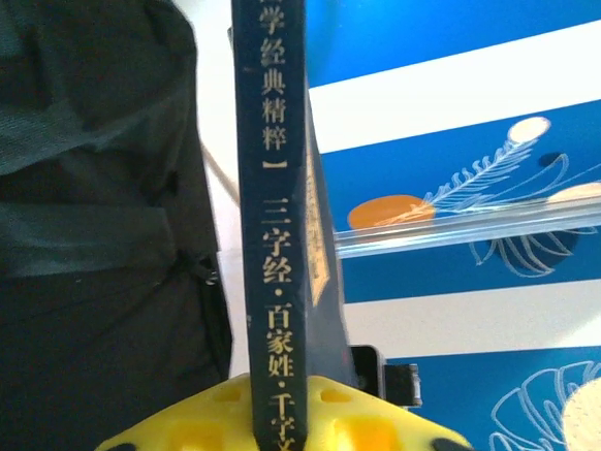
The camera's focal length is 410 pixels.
Would moving the gripper to the right take it away from the backpack at x=70, y=258?
[A] Yes [B] No
[A] Yes
From the viewpoint of the camera, is the backpack at x=70, y=258 to the right or left of the book at x=272, y=206?
[A] right [B] left
[B] left
Is the book at x=272, y=206 closer to the camera than the backpack at x=70, y=258? Choose closer if so, farther if not.
[A] farther [B] closer
[B] closer
